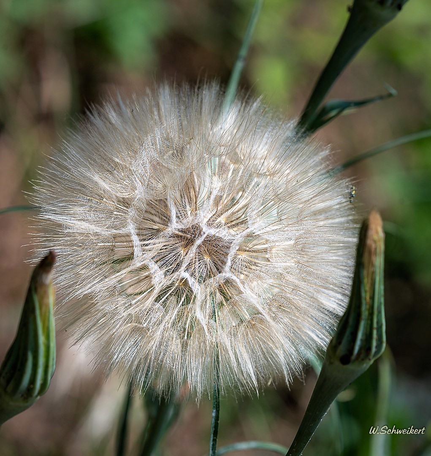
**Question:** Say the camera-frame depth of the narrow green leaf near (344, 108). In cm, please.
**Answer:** 24.1 cm.

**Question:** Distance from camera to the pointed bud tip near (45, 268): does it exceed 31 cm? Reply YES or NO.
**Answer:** NO.

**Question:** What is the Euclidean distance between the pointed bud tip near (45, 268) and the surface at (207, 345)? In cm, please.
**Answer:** 7.2 cm.

